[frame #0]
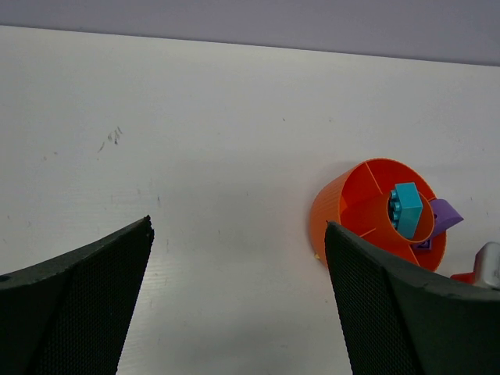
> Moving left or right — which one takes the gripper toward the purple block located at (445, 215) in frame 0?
right
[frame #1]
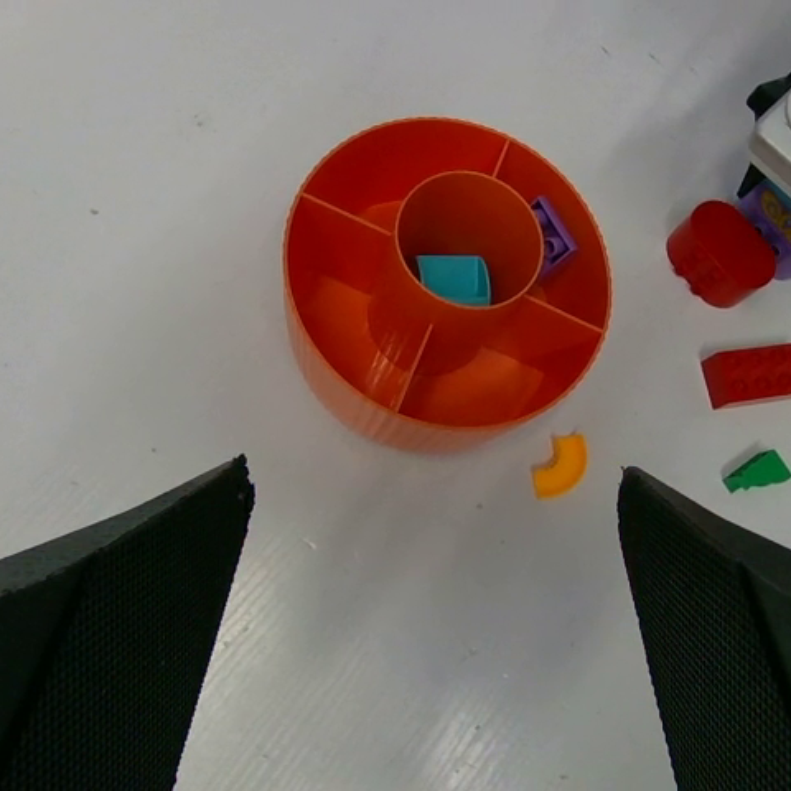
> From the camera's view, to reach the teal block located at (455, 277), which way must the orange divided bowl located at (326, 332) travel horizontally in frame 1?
right
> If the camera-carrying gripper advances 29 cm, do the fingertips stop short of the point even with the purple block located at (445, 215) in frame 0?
no
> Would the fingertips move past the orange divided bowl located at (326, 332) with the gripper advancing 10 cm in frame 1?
no
